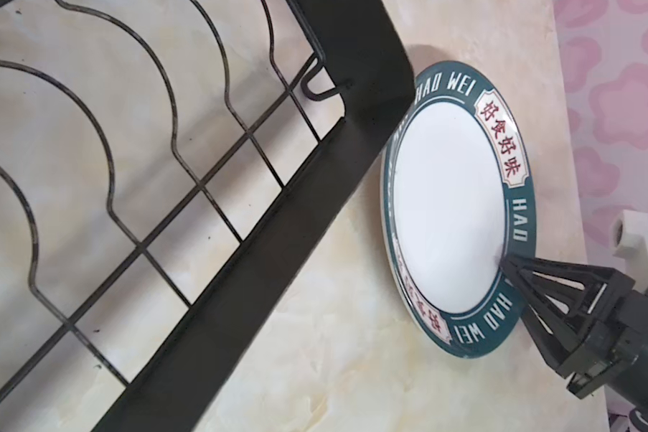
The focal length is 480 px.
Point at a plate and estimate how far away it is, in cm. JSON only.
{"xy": [456, 166], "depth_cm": 37.7}
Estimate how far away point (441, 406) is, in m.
0.347
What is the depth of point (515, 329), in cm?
42.9
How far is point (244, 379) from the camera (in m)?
0.240
